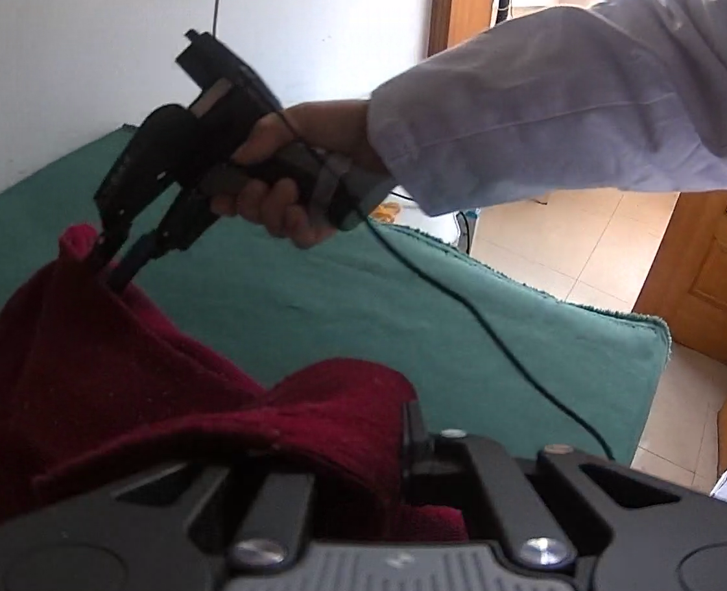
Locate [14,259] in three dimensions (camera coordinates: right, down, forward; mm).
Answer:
(-367, -37, 404)

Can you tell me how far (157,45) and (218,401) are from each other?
2.133ft

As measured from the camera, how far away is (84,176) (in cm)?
54.3

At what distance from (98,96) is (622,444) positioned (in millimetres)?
778

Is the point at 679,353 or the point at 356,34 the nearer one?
the point at 356,34

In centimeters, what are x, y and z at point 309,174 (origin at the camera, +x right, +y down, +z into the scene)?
(-3.5, -7.8, 30.2)

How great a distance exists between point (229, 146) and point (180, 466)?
0.28m

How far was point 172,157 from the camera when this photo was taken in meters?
0.31

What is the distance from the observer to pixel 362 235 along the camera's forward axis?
1.418ft

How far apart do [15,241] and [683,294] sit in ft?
5.40

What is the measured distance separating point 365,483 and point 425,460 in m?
0.02

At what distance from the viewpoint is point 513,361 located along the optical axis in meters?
0.32

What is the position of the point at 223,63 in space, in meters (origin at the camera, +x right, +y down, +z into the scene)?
(-0.100, -0.162, 0.300)

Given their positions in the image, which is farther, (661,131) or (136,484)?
(661,131)

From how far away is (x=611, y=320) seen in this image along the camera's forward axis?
1.169 ft

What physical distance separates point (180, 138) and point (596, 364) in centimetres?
33.9

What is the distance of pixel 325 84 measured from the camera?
98.3 centimetres

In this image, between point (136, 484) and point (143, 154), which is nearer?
point (136, 484)

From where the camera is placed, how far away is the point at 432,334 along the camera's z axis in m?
0.34

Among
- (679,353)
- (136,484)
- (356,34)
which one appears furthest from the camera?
(679,353)

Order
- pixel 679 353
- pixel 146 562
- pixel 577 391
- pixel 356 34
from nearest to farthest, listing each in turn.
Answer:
1. pixel 146 562
2. pixel 577 391
3. pixel 356 34
4. pixel 679 353

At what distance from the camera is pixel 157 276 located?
38.2 cm

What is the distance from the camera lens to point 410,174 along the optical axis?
309mm
